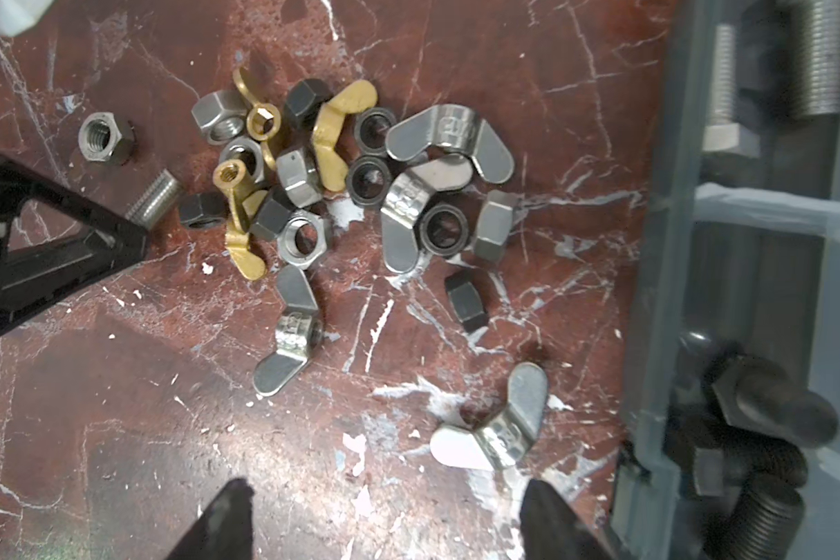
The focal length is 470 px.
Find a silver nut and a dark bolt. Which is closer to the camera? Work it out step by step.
Silver nut: pixel (105, 137), depth ≈ 24.9 cm
Dark bolt: pixel (751, 546), depth ≈ 15.2 cm
Comparison: 15.2 < 24.9
Closer: dark bolt
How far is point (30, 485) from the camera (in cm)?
25.1
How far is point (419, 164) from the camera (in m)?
0.208
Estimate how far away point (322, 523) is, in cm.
21.3
